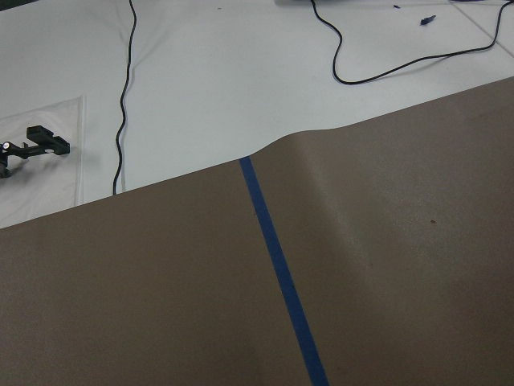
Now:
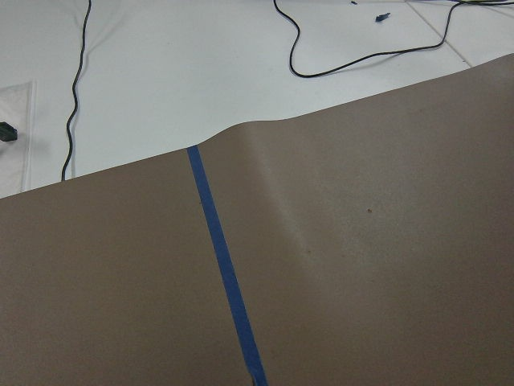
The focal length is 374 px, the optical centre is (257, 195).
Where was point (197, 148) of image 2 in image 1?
[249, 159]
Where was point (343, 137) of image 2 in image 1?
[400, 145]
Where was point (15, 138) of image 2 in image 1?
[68, 152]
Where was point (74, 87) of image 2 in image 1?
[121, 100]
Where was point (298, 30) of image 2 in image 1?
[340, 37]
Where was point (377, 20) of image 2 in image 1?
[422, 23]
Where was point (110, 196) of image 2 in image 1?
[166, 208]
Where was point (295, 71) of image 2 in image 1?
[339, 78]
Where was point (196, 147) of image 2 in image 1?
[248, 158]
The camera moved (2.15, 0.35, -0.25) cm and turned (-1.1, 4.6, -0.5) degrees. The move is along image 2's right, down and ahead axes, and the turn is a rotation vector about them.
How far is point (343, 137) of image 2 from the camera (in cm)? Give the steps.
Same point in image 1: (400, 145)
Lens distortion: small
With the camera's turn undone = (400, 145) rotated by (1.1, -4.6, 0.5) degrees = (367, 140)
Parallax in x = 367 − 343 = 24 px
Pixels from centre = 367 − 257 = 110 px
Depth = (focal length × move right − pixels from centre × move ahead) ÷ parallax = (374 × 2.15 − 110 × (-0.25)) ÷ 24 = (804.1 − (-27.5)) ÷ 24 = 831.6 ÷ 24 = 34.6 cm
